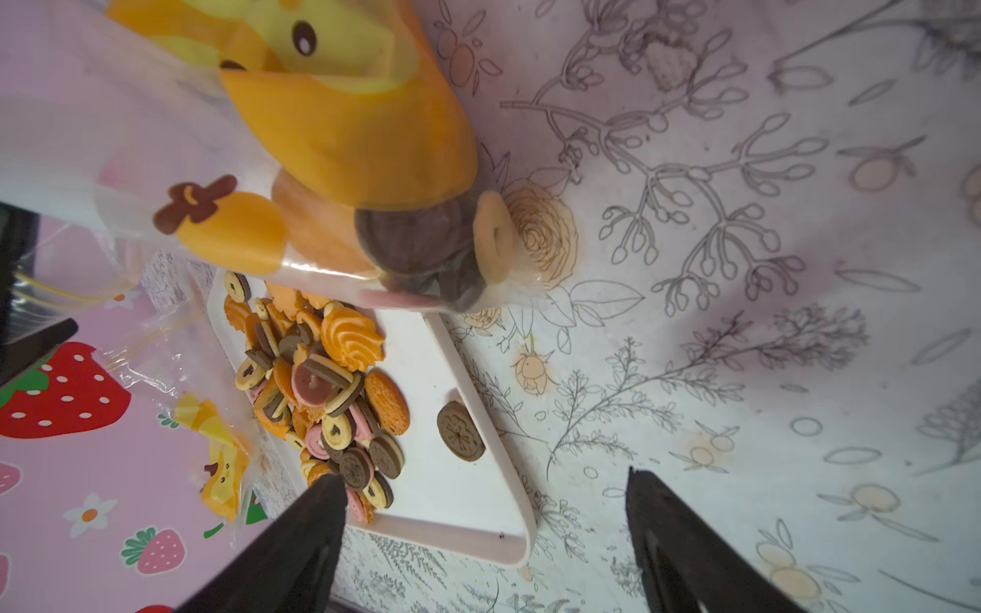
What is the two-direction offset between the gripper axis and the ziploc bag at pixel (257,135)?
Answer: 0.062m to the left, then 0.084m up
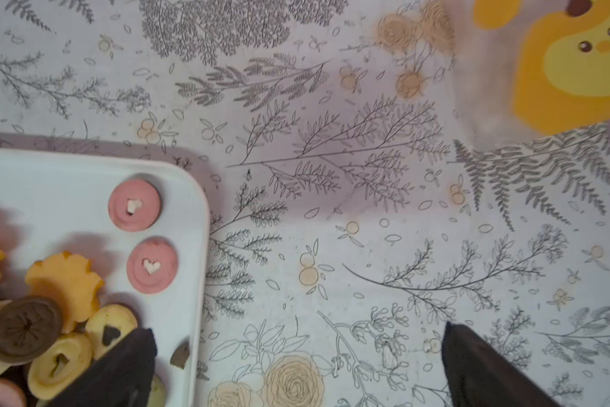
What is the two-direction offset between the gripper axis and the ziploc bag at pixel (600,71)?
Answer: 0.157m to the right, then 0.064m up
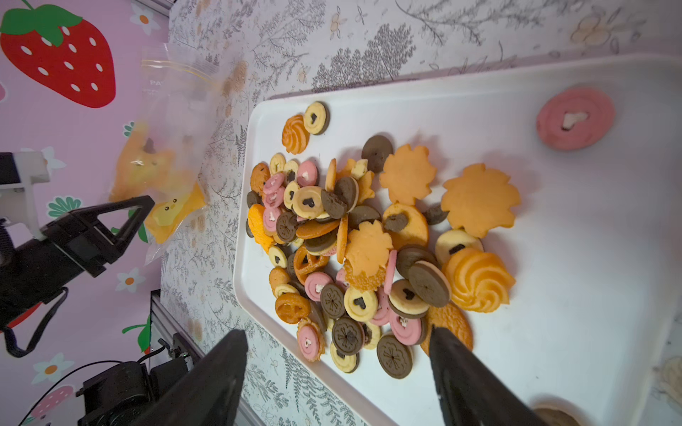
What is the two-direction offset between the gripper axis and the white tray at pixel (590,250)?
Answer: 0.140m to the right, then 0.009m up
